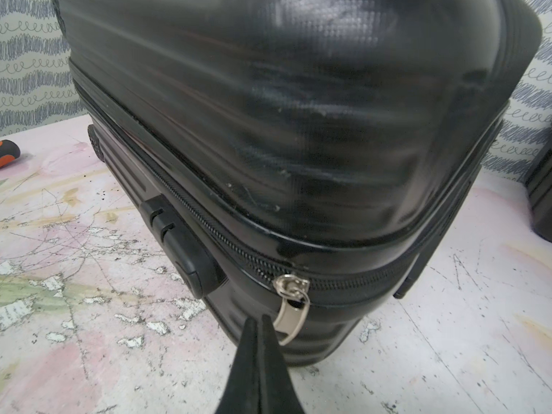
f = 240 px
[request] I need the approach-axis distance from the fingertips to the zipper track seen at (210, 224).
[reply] Approx. 2.9 cm
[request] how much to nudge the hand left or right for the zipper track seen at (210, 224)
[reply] Left by 2.0 cm
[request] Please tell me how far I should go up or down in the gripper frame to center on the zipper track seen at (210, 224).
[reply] Up by 2.7 cm
